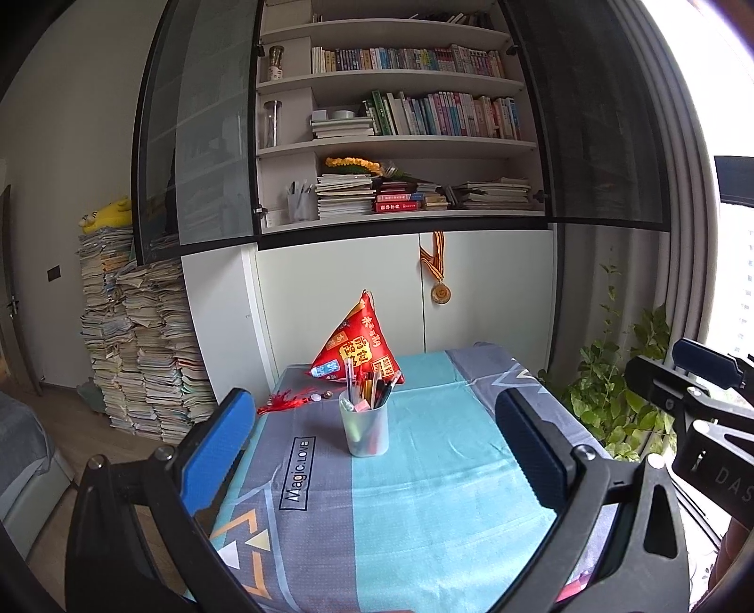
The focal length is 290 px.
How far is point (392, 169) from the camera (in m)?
0.940
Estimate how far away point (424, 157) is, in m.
1.069
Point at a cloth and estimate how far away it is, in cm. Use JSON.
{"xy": [433, 524], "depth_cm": 27.6}
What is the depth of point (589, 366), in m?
0.627
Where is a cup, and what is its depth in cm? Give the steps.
Position in the image: (365, 428)
Endpoints: (343, 424), (388, 422)
Apparent size = √((388 − 343)² + (424 − 422)²) = 45 px
Physical size ≈ 6.5 cm
Depth = focal length × physical size ÷ apparent size = 290 × 6.5 ÷ 45 = 41.9 cm
